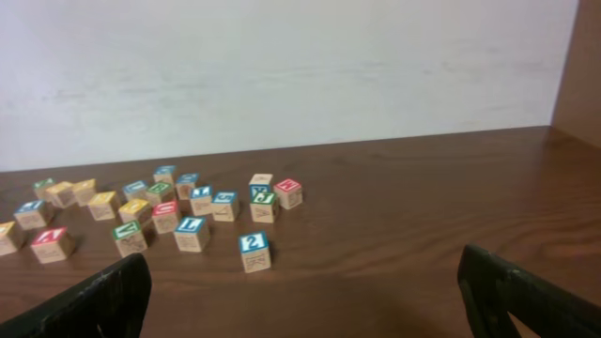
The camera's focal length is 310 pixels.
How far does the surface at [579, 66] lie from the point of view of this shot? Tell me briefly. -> The distance between the lens and the surface at [579, 66] is 54 cm.
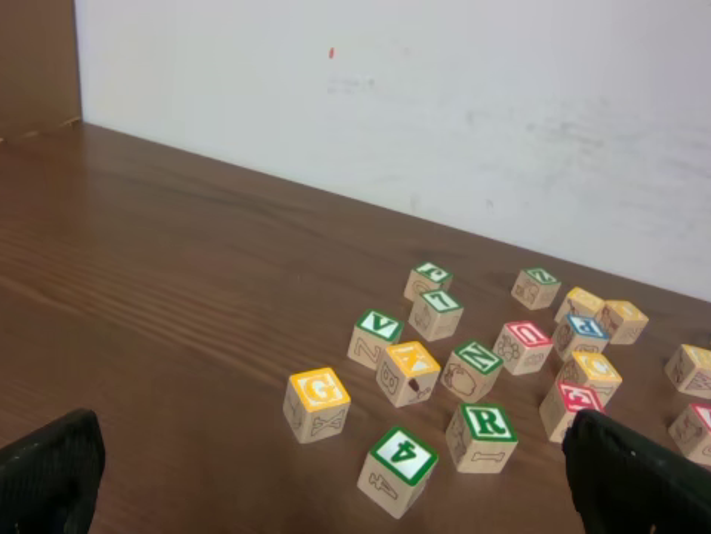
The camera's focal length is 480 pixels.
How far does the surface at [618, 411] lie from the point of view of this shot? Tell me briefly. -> The distance between the lens and the surface at [618, 411] is 38 cm.
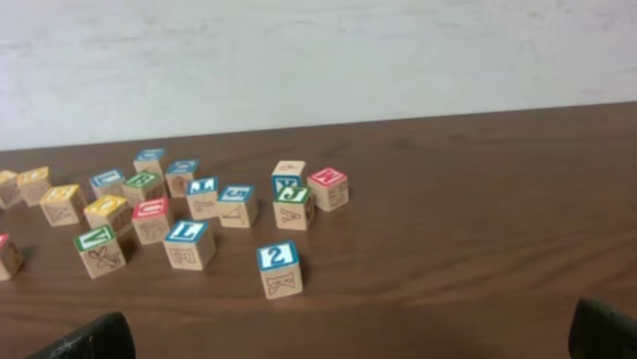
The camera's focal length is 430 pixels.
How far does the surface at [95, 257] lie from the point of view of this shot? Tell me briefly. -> The distance between the lens and the surface at [95, 257] is 37 cm.
